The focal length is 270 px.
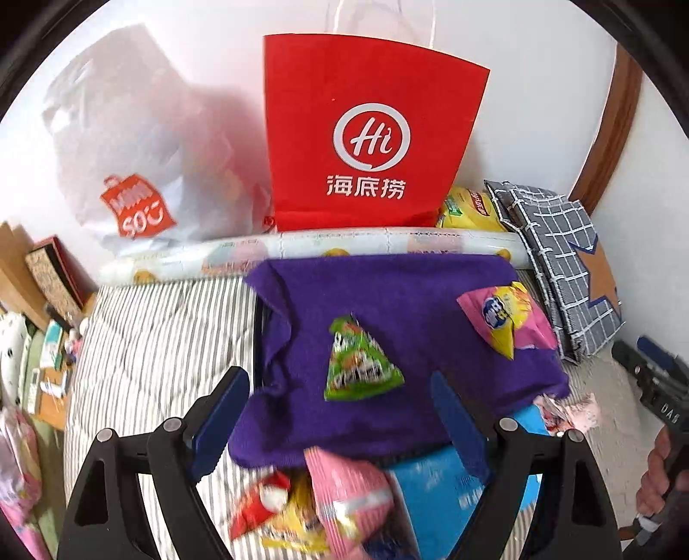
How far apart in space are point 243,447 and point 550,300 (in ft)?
1.346

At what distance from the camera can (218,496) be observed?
0.168 meters

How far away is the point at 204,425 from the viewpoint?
0.068 meters

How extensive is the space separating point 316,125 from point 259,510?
34.2 cm

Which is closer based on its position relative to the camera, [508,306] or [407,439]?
[407,439]

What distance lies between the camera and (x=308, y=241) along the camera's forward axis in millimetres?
288

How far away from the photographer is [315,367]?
25.0 centimetres

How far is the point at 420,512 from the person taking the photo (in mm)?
132

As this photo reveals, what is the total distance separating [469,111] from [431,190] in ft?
0.383

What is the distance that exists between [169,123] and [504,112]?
1.592 ft

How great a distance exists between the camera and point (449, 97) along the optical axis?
7.79 inches

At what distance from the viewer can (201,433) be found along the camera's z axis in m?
0.065

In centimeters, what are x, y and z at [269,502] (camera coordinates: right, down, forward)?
(-5.0, 14.4, 14.2)

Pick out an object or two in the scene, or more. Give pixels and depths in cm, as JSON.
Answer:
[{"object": "printed roll", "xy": [345, 250], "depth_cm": 29.6}, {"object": "white plastic bag", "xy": [138, 142], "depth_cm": 16.0}, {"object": "pink-and-yellow chip packet", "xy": [508, 319], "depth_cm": 24.2}, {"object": "green triangular packet", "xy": [362, 366], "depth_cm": 21.3}, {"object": "purple cloth", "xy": [388, 293], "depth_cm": 31.0}, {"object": "red paper bag", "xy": [366, 129], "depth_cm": 23.7}]

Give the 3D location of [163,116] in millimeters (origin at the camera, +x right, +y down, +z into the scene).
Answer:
(-166, -171, 161)

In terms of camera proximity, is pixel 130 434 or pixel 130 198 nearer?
pixel 130 434

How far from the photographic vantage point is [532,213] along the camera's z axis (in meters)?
0.310

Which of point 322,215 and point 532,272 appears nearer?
point 322,215
